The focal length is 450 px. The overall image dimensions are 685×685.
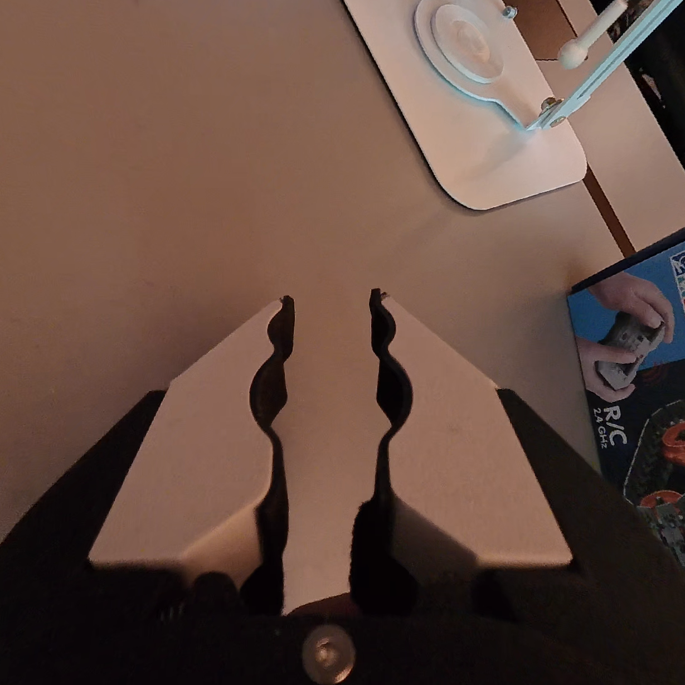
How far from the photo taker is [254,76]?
0.231 m

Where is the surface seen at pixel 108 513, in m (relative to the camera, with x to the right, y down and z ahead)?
(-0.036, 0.026, 0.067)

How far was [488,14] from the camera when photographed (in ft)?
1.141

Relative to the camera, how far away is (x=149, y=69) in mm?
203

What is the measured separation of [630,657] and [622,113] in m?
0.493

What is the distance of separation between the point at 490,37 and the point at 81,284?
1.068ft

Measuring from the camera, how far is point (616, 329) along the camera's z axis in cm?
26.2

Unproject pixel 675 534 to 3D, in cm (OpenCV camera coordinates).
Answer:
(16.2, 9.4, 22.2)

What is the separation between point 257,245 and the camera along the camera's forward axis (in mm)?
203

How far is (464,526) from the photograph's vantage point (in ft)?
0.222

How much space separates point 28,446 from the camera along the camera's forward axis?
0.143 m

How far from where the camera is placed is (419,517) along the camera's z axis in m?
0.068

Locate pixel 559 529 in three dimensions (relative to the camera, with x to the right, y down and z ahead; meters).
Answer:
(0.032, 0.028, 0.068)

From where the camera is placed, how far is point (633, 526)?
0.224 feet

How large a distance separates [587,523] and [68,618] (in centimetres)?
7.3
